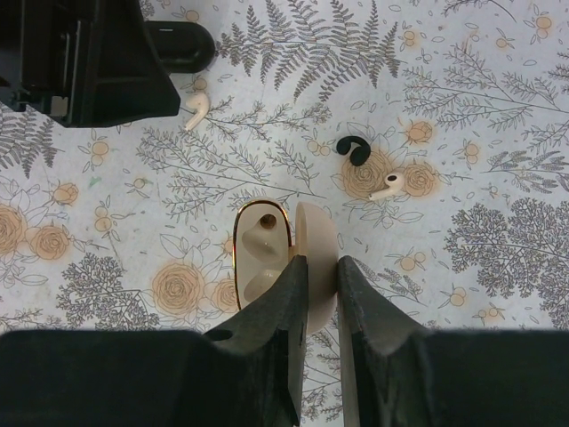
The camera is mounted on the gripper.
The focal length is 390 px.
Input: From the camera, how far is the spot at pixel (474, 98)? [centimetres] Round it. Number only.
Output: 30
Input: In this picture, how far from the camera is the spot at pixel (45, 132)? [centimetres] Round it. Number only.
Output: 33
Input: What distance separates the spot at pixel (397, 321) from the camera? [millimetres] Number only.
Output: 81
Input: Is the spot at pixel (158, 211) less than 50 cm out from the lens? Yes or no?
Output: yes
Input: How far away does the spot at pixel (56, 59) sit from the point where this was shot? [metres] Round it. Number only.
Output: 0.18
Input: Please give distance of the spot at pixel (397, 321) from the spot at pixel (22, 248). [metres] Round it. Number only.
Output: 0.33
